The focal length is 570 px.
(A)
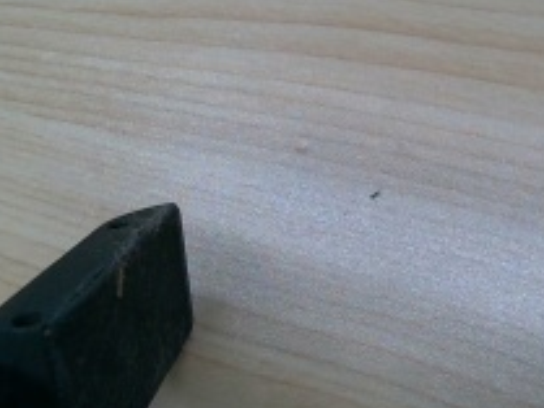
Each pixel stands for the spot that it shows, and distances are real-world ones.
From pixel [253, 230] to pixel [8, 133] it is 6 centimeters.
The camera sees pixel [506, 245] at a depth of 10 centimeters.
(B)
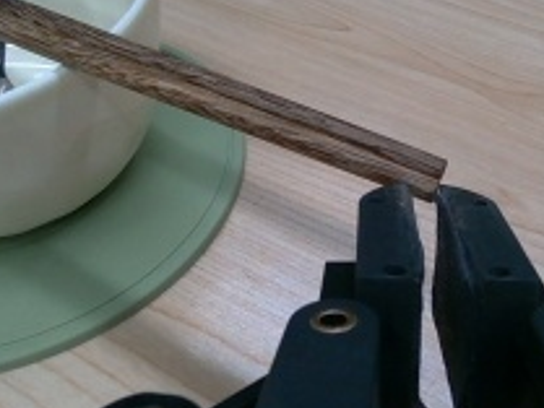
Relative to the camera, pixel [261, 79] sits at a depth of 24 centimeters.
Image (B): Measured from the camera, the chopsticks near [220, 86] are 11 centimeters away.
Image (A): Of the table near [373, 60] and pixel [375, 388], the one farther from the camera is the table near [373, 60].
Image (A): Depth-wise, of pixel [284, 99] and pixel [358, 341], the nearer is pixel [358, 341].
